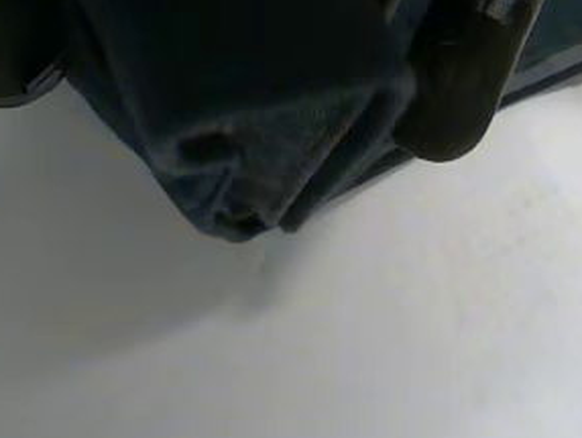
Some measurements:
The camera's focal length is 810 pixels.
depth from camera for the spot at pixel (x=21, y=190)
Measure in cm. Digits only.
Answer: 14.9
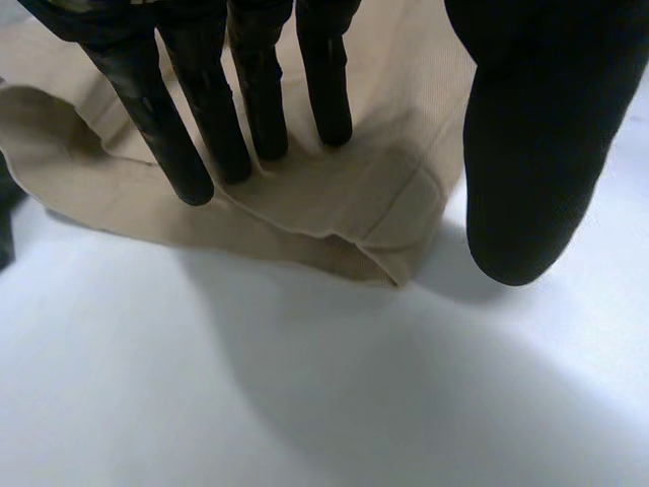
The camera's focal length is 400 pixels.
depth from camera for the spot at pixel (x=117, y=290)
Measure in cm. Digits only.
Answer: 15.8
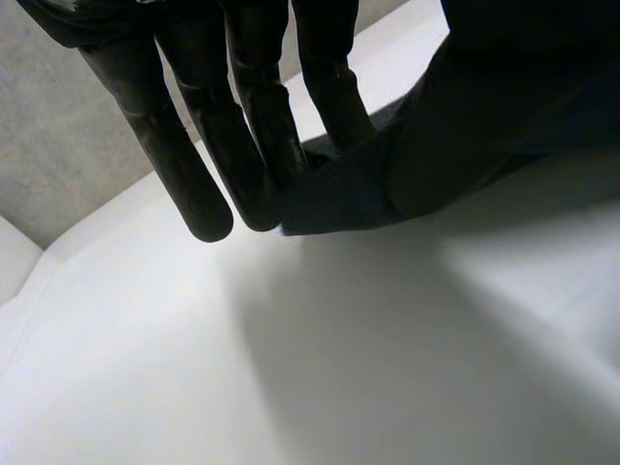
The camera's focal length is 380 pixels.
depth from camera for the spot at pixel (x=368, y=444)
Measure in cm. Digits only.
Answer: 11.4
